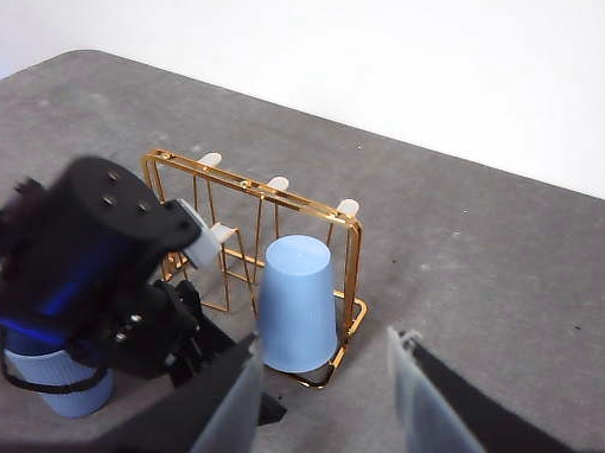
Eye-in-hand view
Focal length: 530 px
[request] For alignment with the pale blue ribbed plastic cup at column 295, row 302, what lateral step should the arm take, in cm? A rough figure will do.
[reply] Best guess: 3 cm to the left.
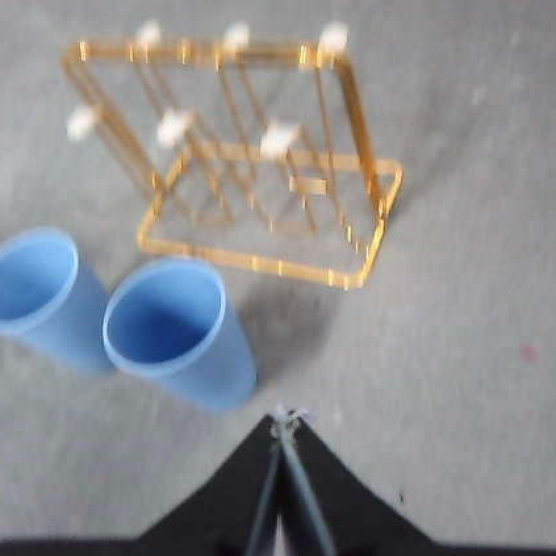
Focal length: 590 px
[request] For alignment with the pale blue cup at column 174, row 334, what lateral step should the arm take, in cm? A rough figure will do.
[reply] Best guess: 8 cm to the left.
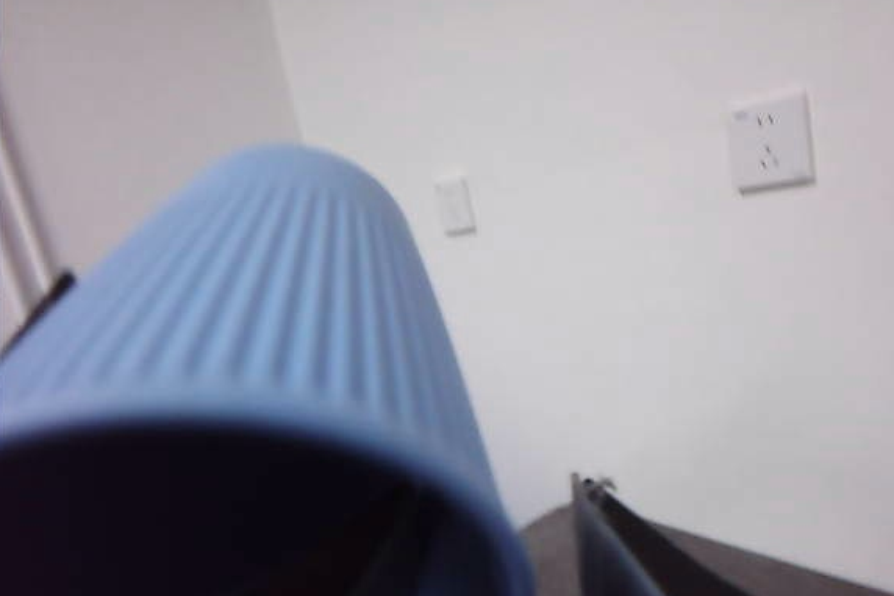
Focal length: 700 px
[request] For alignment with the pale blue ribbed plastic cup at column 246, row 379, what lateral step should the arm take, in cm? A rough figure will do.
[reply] Best guess: 3 cm to the left.
